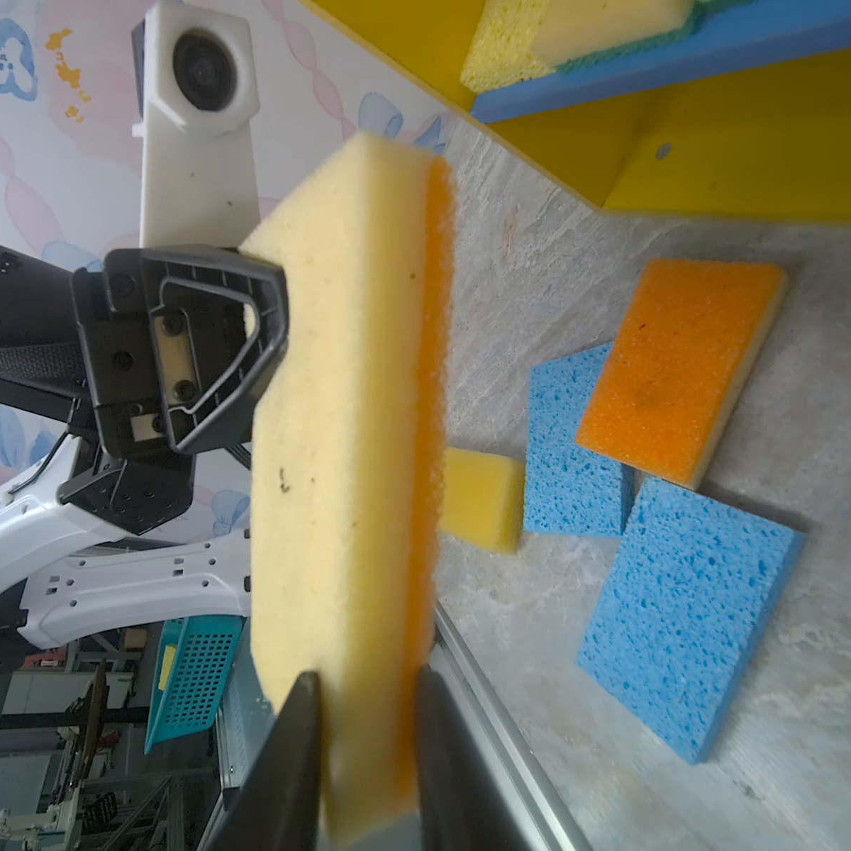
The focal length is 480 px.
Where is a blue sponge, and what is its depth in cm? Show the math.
Location: (705, 559)
Edge pixels: (634, 713), (726, 505)
Size in pixels = sqrt((726 - 634)**2 + (713 - 505)**2) = 227 px
Actual size ~ 11.7 cm
Depth = focal length * actual size / size in pixels = 480 * 11.7 / 227 = 24.7 cm
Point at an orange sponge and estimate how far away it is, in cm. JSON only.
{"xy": [705, 308], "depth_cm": 26.3}
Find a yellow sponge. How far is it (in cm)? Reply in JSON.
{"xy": [483, 480], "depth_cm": 38.5}
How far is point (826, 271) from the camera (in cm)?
24.0
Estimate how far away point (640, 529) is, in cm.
28.1
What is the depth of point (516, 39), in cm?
23.8
